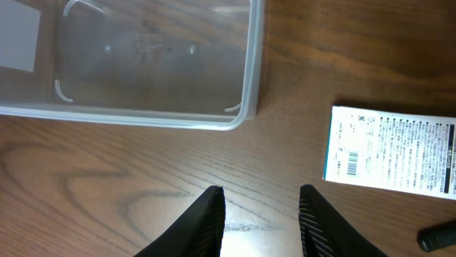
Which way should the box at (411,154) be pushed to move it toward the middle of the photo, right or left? Left.
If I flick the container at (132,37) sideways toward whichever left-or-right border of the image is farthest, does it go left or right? Right.
